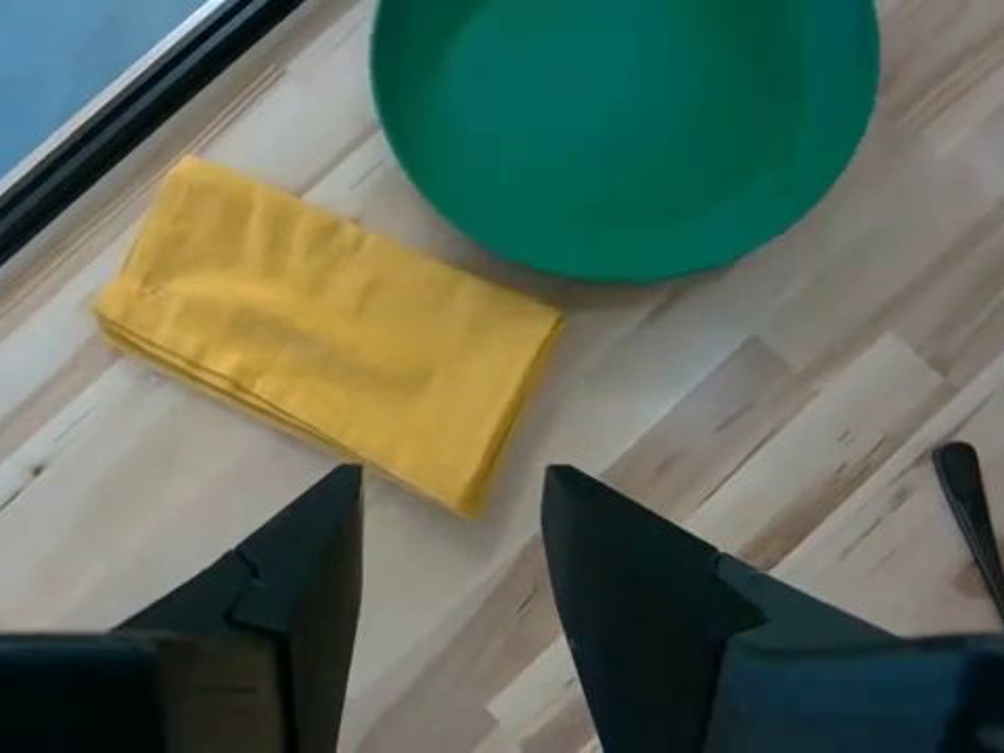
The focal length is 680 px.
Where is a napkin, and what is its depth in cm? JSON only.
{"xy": [333, 360], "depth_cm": 35.1}
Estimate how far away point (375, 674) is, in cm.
32.9
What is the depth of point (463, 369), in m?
0.338
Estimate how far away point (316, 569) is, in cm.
7.0
